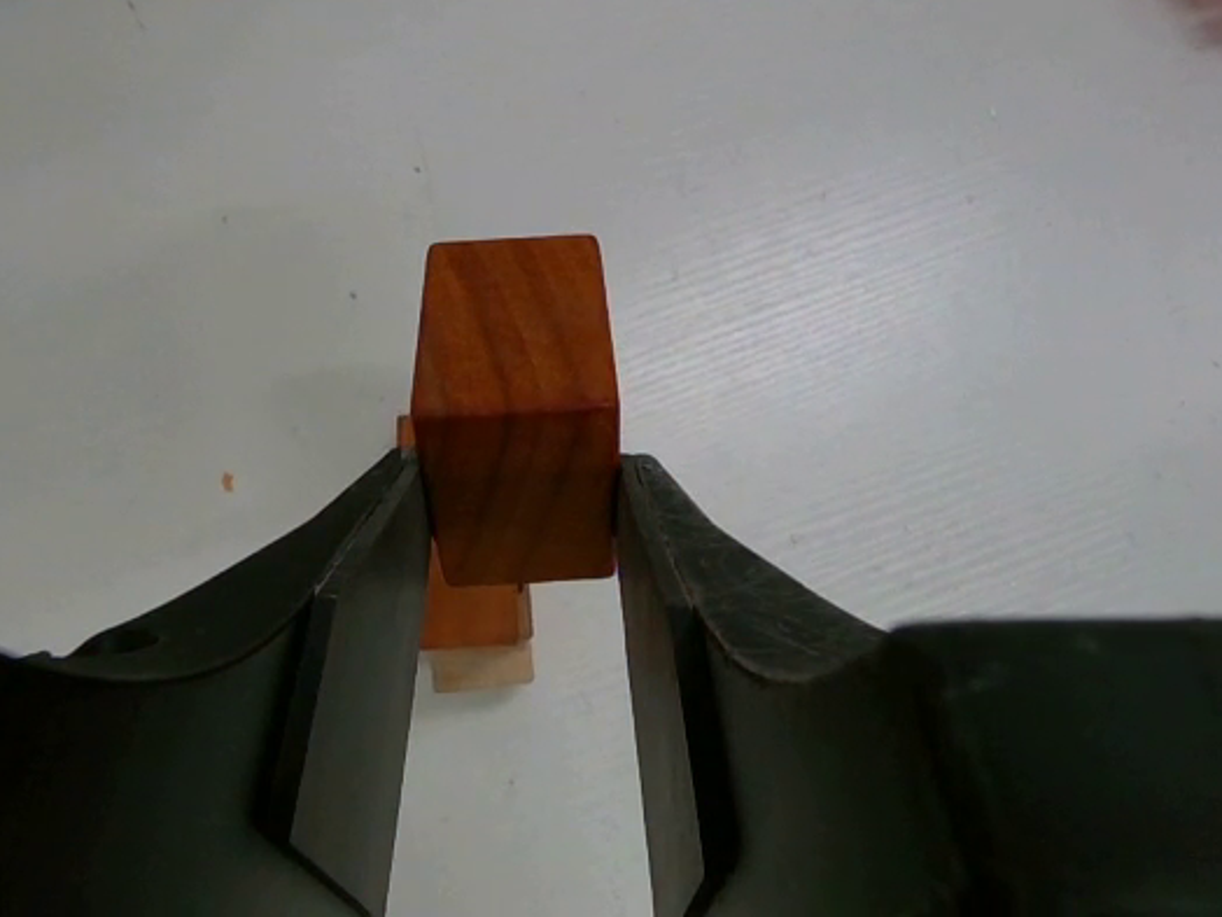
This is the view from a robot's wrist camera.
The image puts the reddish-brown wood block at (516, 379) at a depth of 132mm.
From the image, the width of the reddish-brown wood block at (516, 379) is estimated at 29mm.
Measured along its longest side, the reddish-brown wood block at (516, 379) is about 57mm.
